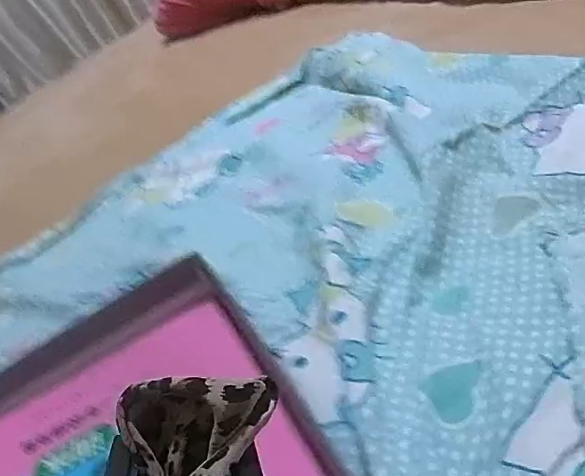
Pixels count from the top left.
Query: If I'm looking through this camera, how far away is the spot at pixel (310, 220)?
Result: Approx. 30.8 cm
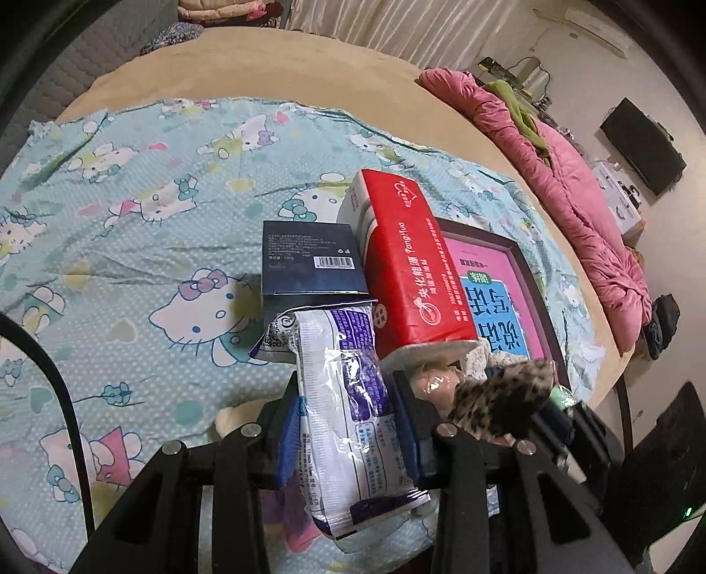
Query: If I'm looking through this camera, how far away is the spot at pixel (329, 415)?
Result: Approx. 10.1 cm
